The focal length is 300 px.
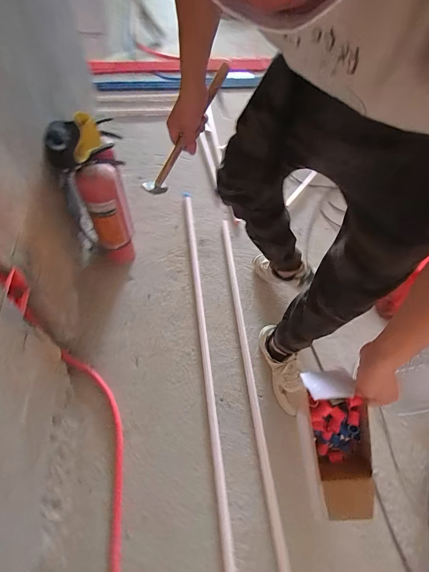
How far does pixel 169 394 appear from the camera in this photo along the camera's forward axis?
0.962 m

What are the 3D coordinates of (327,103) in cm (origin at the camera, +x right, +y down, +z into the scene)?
(19.0, -30.5, 50.3)

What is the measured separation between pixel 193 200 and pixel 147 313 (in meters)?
0.613

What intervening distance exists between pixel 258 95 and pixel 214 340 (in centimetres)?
74.0

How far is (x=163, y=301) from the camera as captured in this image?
112.8cm

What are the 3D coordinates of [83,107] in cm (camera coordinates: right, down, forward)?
(-55.7, -75.9, 127.9)

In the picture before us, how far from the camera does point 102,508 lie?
83.3 cm

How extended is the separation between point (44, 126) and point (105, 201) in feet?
0.816

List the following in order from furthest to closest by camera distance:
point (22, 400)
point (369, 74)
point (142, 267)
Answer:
point (142, 267) > point (22, 400) > point (369, 74)

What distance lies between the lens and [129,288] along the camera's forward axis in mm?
1153

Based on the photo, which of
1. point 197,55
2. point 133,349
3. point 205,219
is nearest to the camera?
point 197,55

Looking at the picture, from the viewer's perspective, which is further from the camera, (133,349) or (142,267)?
(142,267)

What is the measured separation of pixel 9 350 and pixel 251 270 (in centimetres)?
85.9

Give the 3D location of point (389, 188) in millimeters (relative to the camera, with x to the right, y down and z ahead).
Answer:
(282, -157, 484)

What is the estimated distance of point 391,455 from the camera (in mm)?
882

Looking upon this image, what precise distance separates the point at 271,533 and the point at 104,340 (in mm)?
726

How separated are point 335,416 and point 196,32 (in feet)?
2.437

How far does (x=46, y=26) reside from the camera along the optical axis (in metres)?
0.997

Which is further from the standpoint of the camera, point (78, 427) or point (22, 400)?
point (78, 427)

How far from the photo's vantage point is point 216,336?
106.2 centimetres

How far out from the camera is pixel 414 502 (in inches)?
32.37

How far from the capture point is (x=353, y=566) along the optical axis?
29.60 inches
